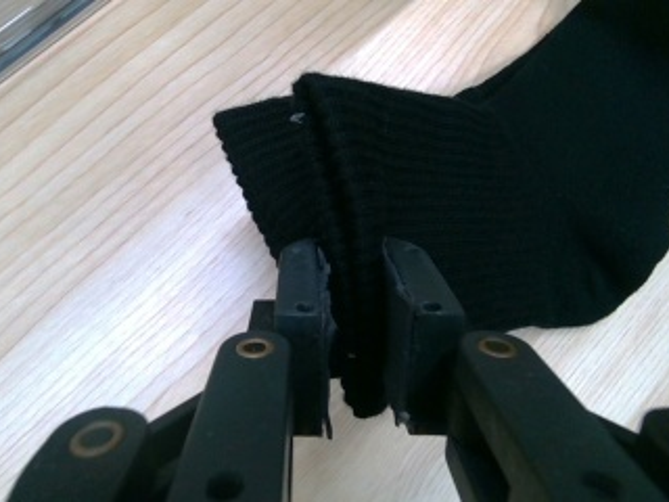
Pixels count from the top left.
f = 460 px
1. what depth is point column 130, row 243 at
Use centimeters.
15.9 centimeters
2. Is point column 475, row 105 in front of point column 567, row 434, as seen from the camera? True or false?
false
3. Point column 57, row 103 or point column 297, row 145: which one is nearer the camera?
point column 297, row 145
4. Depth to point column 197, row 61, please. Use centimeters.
17.5 centimeters
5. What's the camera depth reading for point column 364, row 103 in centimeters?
10.8 centimeters
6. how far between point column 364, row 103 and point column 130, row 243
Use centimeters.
10.0 centimeters
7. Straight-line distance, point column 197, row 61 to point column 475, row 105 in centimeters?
10.9 centimeters
